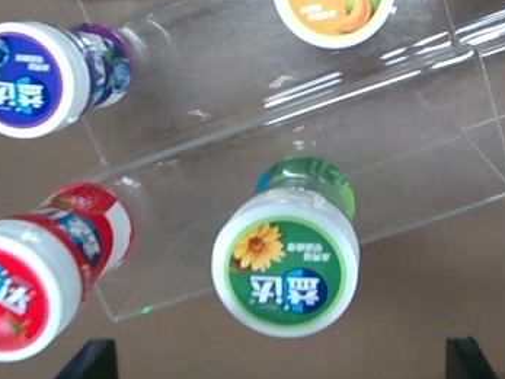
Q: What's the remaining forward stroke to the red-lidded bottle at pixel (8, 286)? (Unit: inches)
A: 2.4
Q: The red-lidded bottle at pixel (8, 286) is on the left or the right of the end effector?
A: left
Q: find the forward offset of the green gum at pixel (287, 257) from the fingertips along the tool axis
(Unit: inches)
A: 2.1
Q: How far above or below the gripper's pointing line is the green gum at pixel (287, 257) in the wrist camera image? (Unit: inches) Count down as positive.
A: -0.3
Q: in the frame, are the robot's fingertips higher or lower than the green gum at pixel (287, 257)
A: lower
